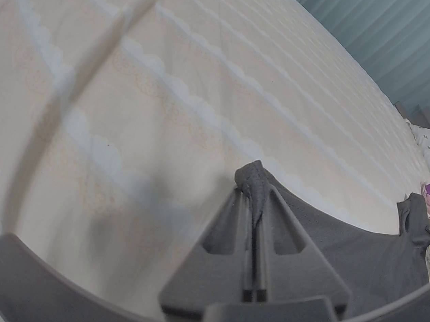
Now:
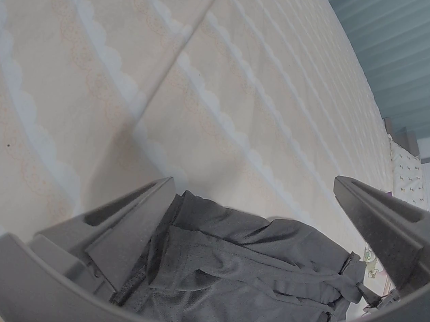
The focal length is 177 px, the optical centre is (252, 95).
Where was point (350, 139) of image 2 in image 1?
[376, 145]
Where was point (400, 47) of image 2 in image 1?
[387, 27]
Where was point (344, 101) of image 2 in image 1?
[354, 103]
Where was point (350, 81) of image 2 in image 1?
[352, 78]
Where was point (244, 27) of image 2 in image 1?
[189, 47]
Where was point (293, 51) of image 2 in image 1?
[274, 62]
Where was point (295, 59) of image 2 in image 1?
[279, 71]
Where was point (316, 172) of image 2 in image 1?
[352, 215]
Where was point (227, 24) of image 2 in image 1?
[160, 49]
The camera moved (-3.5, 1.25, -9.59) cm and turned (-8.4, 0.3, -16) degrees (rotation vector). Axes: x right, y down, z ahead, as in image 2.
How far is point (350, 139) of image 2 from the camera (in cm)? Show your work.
Same point in image 1: (376, 145)
Lens distortion: too large to triangulate
Depth by eye ≈ 47.9 cm
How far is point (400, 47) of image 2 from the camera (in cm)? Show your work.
Same point in image 1: (387, 27)
Lens distortion: too large to triangulate
Depth by eye ≈ 113.9 cm
